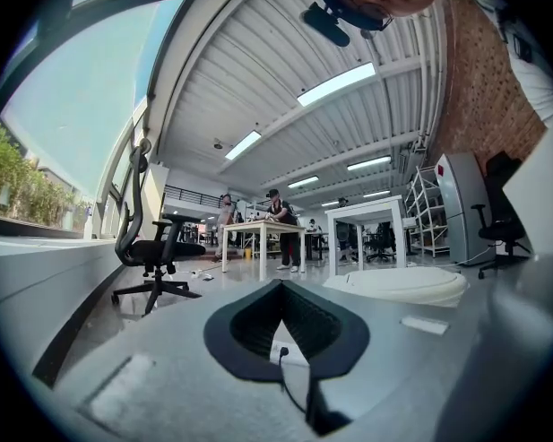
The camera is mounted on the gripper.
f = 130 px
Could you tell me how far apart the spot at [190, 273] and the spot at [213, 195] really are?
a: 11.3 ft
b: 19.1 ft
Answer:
a
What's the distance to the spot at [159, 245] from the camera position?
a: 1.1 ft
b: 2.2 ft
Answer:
b
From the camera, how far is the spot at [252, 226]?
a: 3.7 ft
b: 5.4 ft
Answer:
b
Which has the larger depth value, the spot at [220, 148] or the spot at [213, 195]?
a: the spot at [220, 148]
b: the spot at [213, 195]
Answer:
b
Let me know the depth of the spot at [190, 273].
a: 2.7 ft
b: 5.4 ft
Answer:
b
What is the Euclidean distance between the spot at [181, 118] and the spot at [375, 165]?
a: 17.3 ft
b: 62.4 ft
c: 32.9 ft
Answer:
a
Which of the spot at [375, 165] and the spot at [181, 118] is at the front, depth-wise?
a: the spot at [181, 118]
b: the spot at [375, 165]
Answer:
a
